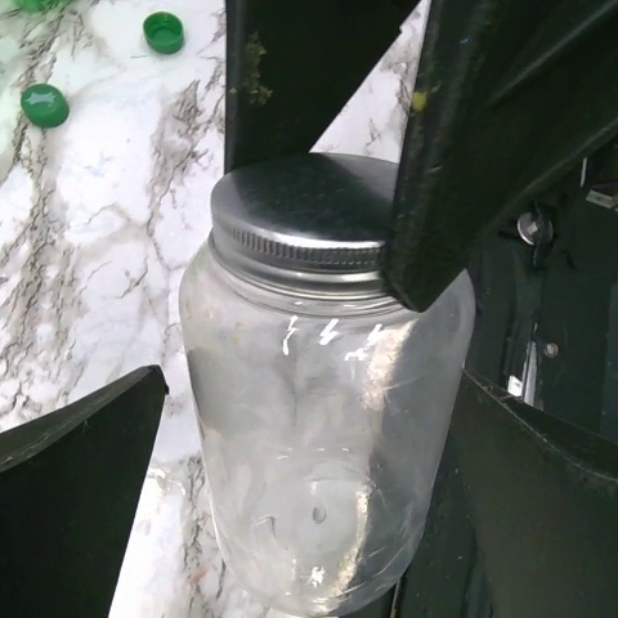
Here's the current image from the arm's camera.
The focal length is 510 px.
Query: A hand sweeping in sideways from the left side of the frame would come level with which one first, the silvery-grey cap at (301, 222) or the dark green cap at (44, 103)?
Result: the dark green cap
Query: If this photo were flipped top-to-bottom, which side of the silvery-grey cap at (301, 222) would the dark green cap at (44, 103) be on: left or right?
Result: left
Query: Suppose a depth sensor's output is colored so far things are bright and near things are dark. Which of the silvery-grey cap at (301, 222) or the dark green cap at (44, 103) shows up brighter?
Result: the dark green cap
